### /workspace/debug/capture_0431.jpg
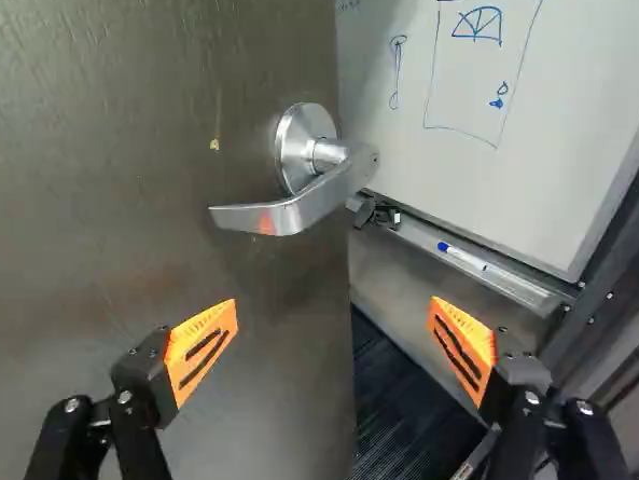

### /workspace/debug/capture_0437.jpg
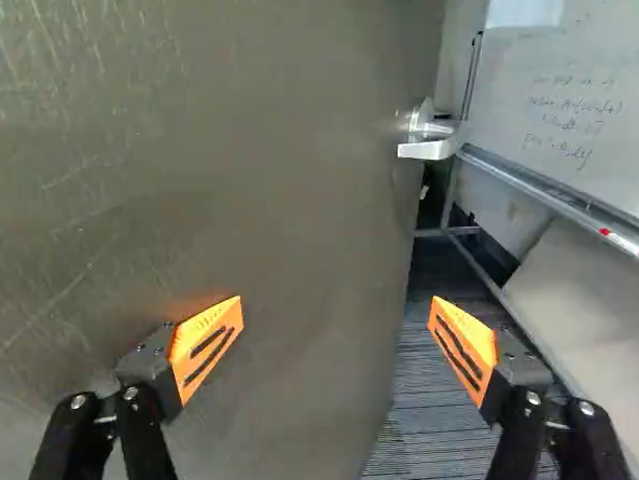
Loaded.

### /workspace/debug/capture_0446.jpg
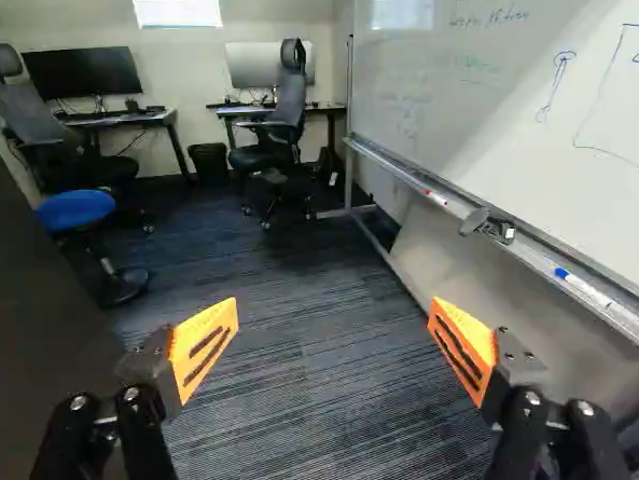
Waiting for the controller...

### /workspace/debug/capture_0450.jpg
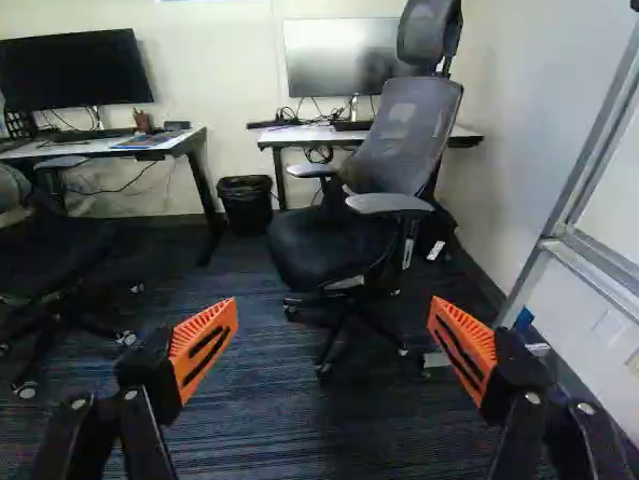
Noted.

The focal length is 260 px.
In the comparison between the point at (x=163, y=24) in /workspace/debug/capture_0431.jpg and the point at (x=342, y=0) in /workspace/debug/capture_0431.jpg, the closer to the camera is the point at (x=163, y=24) in /workspace/debug/capture_0431.jpg.
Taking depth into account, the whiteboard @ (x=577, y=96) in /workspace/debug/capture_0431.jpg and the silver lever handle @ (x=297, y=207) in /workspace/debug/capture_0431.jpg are 49.0 cm apart.
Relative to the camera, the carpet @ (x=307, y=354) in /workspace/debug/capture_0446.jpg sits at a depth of 115.5 cm.
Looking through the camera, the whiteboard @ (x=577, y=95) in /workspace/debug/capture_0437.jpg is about 79.1 cm away.
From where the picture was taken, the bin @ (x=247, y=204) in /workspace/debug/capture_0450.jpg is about 187.6 cm away.
